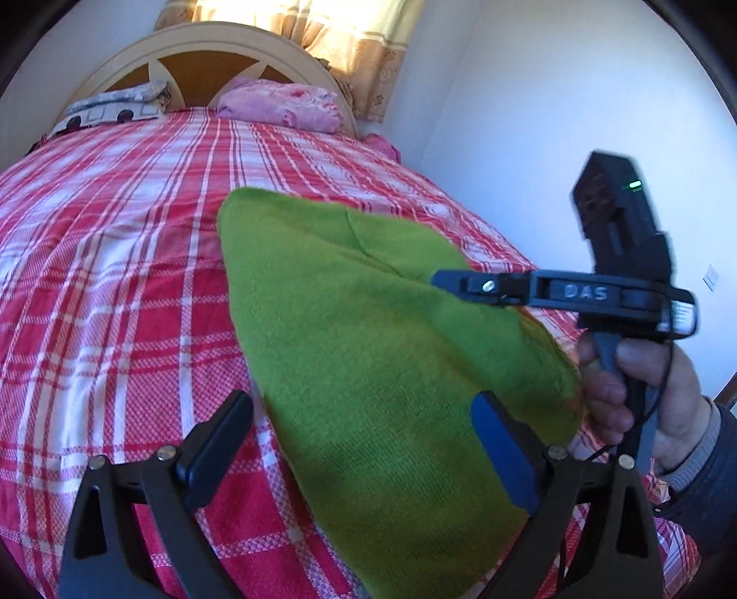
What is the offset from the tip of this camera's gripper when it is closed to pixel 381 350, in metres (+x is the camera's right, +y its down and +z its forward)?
(0.011, -0.017, 0.005)

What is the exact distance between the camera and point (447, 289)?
169 mm

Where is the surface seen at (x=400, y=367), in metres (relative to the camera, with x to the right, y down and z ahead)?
(0.019, 0.026, 0.131)

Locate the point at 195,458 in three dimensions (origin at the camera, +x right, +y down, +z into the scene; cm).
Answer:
(-4.8, 4.2, 6.4)

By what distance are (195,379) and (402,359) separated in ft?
0.393

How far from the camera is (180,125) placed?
651mm

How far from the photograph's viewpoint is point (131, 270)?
18.1 cm

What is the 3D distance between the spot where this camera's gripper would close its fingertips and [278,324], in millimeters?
53

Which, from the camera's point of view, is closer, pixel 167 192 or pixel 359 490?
pixel 359 490

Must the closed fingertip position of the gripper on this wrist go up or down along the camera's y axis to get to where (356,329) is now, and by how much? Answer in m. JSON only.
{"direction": "up", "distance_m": 0.027}

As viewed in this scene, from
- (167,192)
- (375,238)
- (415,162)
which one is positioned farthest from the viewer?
(415,162)

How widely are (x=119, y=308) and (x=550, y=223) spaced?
5.378 ft

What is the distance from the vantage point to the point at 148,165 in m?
0.348

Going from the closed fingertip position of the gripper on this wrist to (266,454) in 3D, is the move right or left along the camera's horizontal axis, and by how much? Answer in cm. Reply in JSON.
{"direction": "left", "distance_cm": 4.8}

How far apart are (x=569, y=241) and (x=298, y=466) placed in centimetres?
155.0

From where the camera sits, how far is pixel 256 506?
0.336ft

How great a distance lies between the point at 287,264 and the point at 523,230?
1.577 metres

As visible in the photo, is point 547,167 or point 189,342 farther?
point 547,167

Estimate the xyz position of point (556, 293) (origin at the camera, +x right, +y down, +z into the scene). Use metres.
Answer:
(0.095, -0.010, 0.112)

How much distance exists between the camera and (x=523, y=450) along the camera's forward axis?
68 mm

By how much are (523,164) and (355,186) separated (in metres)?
1.335

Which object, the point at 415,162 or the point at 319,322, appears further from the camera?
the point at 415,162

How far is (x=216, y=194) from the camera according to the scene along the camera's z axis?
31.5 centimetres

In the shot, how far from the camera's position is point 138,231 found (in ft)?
0.710

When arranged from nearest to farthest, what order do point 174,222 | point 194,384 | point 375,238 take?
point 194,384 < point 375,238 < point 174,222

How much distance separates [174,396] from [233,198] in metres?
0.181

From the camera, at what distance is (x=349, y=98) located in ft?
4.433
